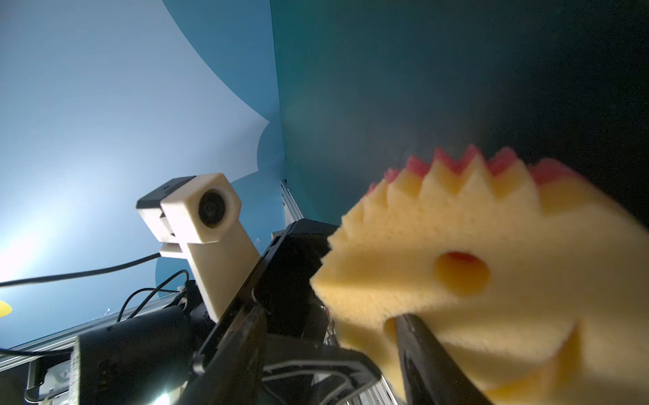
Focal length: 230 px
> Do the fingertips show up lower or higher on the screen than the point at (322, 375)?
higher
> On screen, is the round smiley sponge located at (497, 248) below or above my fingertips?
above
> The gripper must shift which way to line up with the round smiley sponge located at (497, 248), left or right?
right
